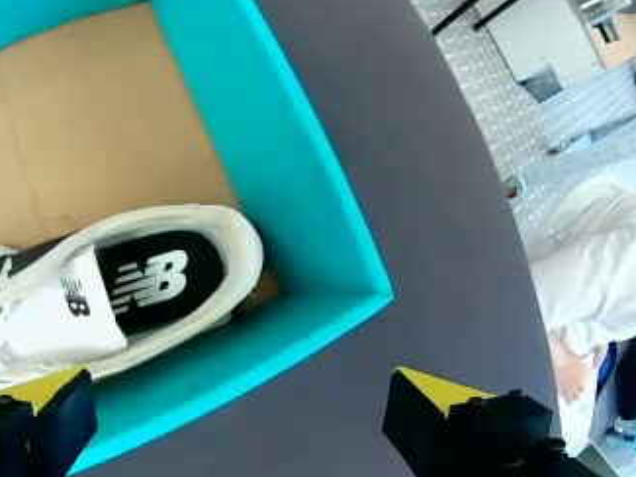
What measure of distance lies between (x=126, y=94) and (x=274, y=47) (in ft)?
0.513

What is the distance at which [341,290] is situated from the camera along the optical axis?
0.244 metres

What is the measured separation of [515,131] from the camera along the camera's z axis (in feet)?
5.700

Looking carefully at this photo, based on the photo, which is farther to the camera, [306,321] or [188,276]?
[188,276]

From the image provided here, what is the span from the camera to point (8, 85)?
0.242m

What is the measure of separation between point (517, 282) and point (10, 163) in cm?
54.5

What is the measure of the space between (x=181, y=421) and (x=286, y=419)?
17.9 cm

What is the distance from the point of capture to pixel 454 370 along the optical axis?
407 mm

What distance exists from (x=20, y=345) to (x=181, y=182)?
17.5 centimetres

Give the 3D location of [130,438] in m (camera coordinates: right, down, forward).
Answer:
(-0.077, 0.088, 0.148)

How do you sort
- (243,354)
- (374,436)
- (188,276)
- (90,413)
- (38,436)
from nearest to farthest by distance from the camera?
(38,436) < (90,413) < (243,354) < (188,276) < (374,436)

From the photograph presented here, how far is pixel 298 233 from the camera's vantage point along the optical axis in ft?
0.856

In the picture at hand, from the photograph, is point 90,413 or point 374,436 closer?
point 90,413

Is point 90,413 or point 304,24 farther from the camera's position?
point 304,24

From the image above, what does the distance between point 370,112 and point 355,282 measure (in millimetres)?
232

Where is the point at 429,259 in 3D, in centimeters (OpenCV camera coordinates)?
(11.2, 2.1, 40.3)

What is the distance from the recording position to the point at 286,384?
0.324 m

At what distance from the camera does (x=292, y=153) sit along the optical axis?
226 millimetres

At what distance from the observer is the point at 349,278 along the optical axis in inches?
9.10

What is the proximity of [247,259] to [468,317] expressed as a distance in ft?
1.024

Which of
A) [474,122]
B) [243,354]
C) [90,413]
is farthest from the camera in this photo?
[474,122]

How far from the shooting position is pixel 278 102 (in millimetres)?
212

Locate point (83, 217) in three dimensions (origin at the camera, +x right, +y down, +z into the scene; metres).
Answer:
(-0.170, -0.014, 0.265)
